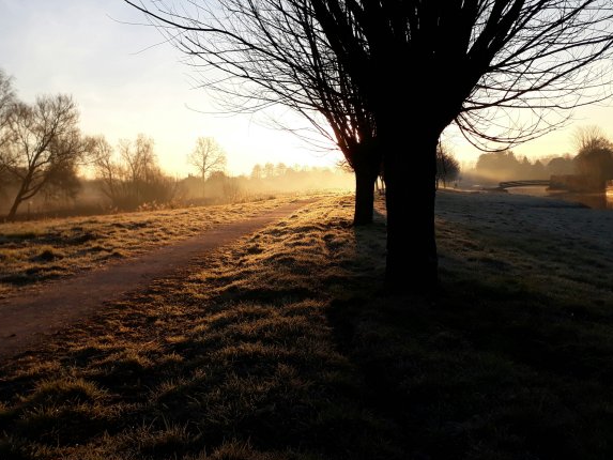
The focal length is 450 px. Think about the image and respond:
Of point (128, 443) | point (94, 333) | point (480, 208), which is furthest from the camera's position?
point (480, 208)

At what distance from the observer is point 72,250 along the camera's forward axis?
11.9m

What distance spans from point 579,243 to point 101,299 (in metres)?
15.8

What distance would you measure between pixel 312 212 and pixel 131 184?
52080 mm

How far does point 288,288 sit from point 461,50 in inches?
170

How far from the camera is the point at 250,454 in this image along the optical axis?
10.0ft

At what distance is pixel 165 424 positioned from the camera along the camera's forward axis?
354 cm

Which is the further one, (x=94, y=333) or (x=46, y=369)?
(x=94, y=333)

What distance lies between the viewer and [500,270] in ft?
31.1

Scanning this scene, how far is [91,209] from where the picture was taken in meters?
47.5

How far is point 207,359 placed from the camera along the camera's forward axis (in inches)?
189

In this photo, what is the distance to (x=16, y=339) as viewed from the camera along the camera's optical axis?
5.76 metres

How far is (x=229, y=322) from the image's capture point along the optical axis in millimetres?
6081

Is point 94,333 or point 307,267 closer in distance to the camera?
point 94,333

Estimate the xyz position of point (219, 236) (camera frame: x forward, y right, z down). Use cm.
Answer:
(1519, -292, 23)

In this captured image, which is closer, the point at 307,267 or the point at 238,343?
the point at 238,343

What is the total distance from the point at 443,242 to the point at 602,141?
79.0 meters

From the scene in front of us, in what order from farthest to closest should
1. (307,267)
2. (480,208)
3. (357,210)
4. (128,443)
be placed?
(480,208) > (357,210) > (307,267) > (128,443)

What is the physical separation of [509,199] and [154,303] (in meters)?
40.4

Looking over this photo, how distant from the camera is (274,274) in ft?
27.5

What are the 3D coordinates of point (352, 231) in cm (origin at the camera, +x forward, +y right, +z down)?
(1341, 136, 5)

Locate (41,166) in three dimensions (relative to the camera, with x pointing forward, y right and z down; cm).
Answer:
(4539, -2671, -641)

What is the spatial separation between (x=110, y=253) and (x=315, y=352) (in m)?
8.89
